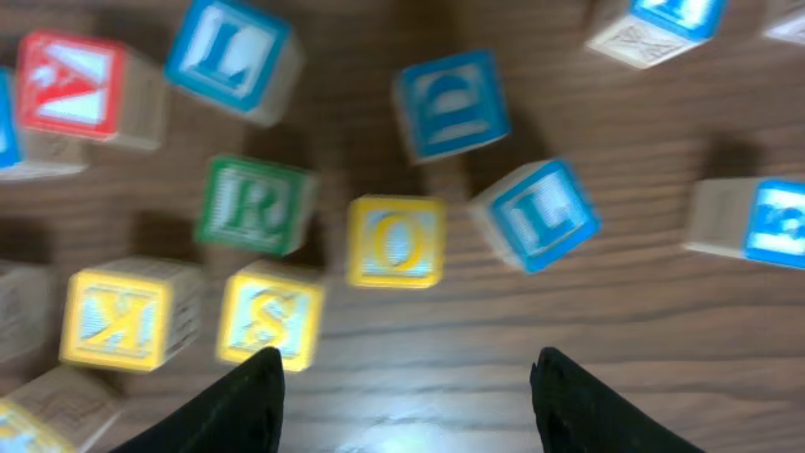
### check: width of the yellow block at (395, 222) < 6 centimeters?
yes

